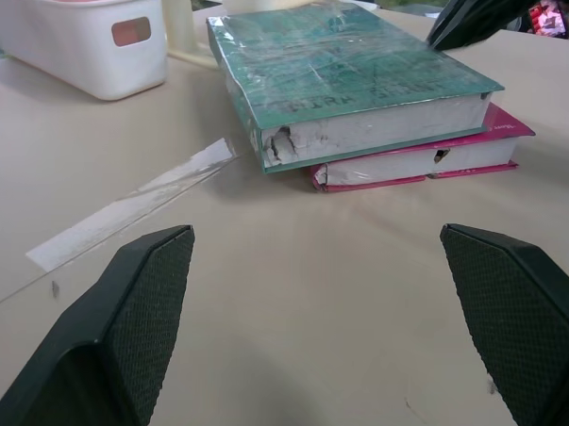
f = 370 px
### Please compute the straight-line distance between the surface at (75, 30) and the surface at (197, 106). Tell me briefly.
Just about 11.5 cm.

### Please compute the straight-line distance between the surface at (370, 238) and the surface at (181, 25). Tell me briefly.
Just about 35.2 cm.

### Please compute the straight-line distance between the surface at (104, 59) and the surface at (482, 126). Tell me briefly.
Just about 31.0 cm.

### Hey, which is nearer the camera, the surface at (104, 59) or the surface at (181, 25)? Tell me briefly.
I'd say the surface at (104, 59).

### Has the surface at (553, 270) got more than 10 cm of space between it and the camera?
No.

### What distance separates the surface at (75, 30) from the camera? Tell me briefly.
Approximately 30.6 cm.

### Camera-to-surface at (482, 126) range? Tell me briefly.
It's about 25.5 cm away.

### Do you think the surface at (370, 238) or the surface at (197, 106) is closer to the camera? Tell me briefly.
The surface at (370, 238) sits closer.

